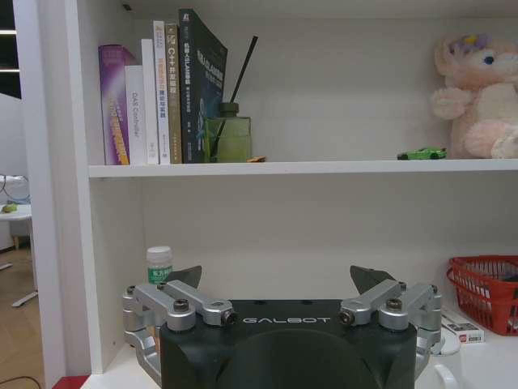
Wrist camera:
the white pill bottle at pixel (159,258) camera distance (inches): 20.7
